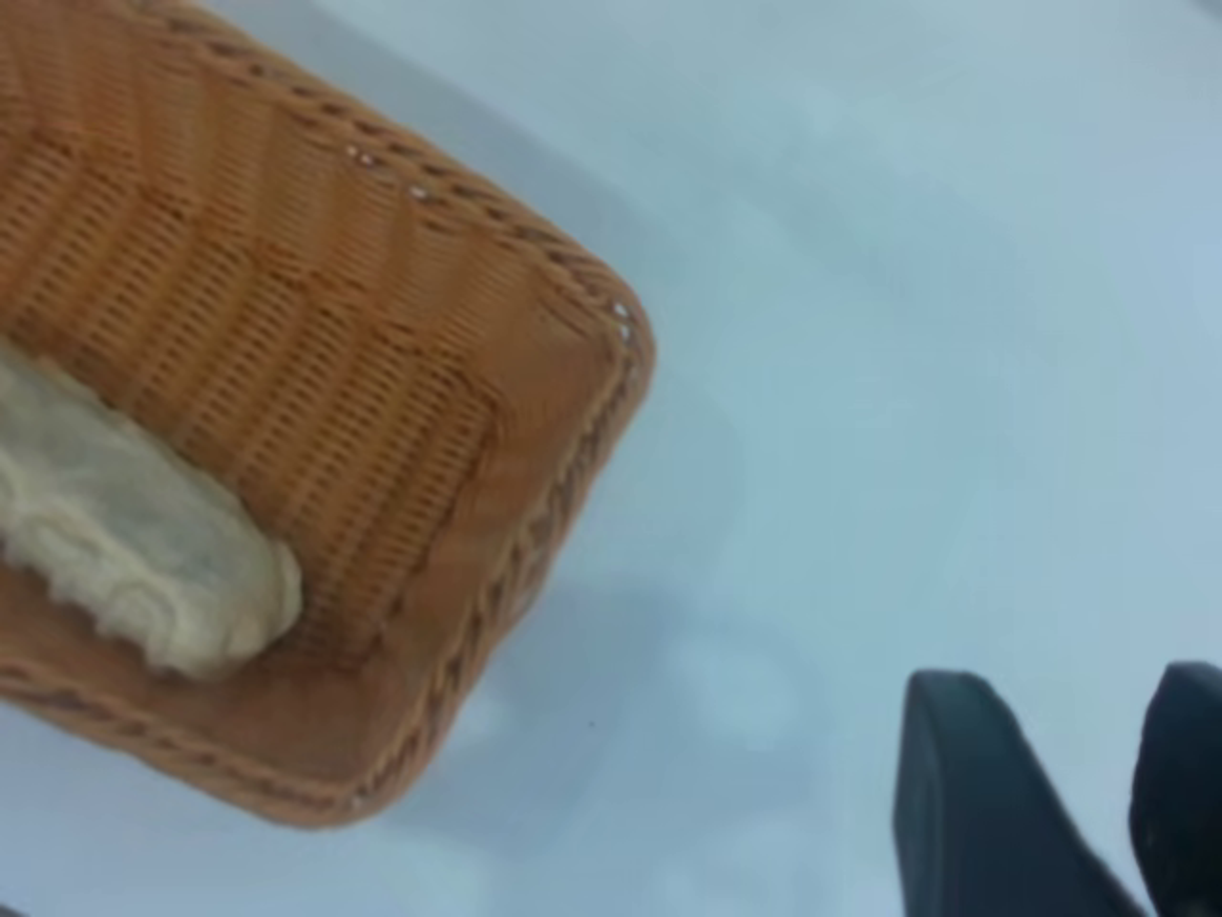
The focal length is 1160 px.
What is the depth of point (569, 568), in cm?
45.2
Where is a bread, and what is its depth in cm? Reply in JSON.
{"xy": [136, 535], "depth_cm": 36.4}
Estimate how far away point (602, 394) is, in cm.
36.8
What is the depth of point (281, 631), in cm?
39.3
